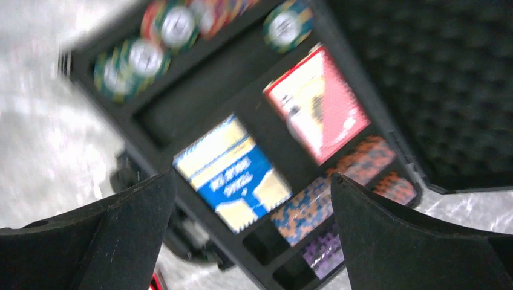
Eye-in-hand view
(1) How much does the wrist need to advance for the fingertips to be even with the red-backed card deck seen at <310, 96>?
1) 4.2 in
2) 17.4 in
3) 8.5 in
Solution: 1) 4.2 in
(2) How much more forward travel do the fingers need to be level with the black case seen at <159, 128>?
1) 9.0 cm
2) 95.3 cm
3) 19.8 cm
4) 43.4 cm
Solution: 1) 9.0 cm
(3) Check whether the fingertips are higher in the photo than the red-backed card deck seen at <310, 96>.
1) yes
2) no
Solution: 2) no
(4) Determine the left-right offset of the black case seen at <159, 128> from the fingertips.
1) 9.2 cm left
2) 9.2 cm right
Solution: 1) 9.2 cm left
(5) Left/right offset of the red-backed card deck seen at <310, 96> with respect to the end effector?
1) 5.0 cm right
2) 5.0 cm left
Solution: 1) 5.0 cm right
